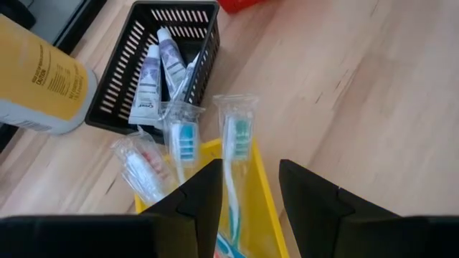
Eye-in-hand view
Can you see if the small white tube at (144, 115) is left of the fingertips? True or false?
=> True
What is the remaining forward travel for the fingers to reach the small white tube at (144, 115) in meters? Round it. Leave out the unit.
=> 0.17
